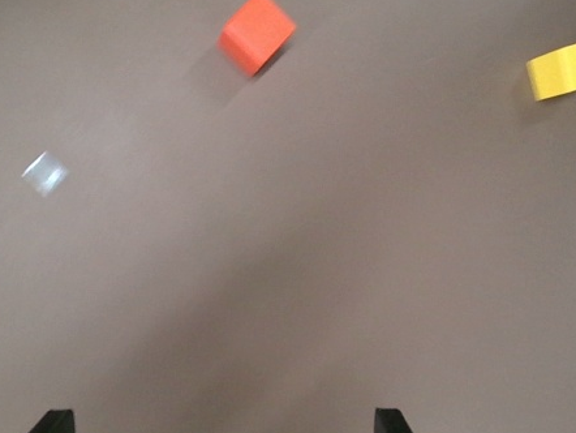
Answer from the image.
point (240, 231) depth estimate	20.6 inches
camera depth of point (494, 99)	23.9 inches
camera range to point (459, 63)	23.4 inches
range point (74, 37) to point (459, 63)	16.4 inches
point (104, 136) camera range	19.0 inches
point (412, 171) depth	22.8 inches
